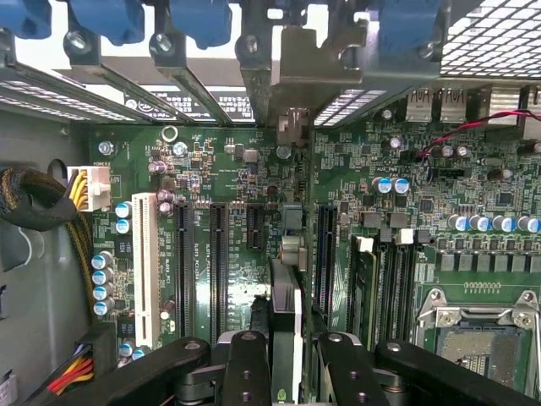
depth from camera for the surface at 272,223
19.2 centimeters
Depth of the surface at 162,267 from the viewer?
19.3 centimeters
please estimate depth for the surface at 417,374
8.8 centimeters
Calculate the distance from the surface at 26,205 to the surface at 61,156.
5.2 centimeters
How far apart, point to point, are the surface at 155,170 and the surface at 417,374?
15.1 centimeters
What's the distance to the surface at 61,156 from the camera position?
17.3 centimeters
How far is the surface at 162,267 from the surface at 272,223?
6.9 centimeters
